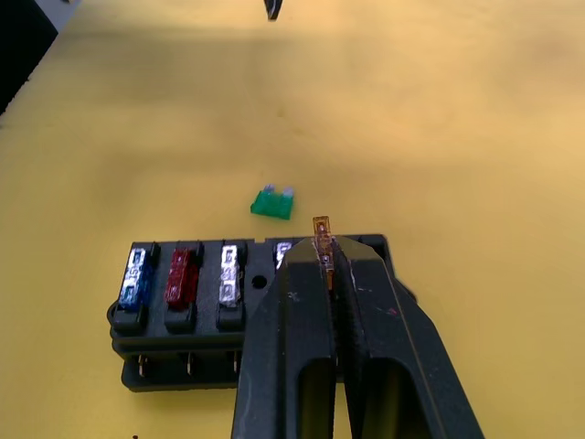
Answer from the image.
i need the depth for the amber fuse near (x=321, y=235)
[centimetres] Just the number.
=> 10.5
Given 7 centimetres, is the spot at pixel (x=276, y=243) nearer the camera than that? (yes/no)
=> no
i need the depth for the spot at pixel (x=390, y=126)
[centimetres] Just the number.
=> 21.0
